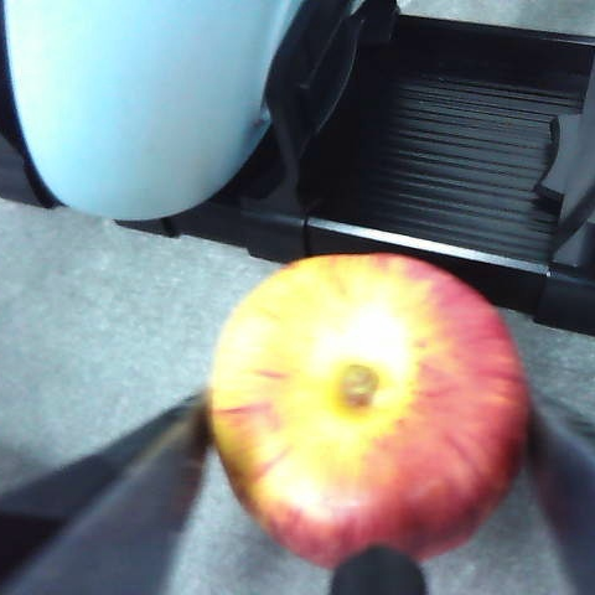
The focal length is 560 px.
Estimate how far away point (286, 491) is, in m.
0.100
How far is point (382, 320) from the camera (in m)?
0.115
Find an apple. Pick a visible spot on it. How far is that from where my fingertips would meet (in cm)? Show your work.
Where the fingertips would meet: pixel (368, 403), depth ≈ 13.4 cm
Apple: pixel (368, 405), depth ≈ 10.7 cm
Ahead = object depth - fingertip depth = 10.7 - 13.4 = -2.7 cm
Right of the fingertips ≈ 0.0 cm
Down from the fingertips ≈ -0.5 cm
Total distance = √(ahead² + right² + down²) = √((-2.7)² + 0.0² + (-0.5)²) = 2.7 cm
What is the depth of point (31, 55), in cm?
8.0
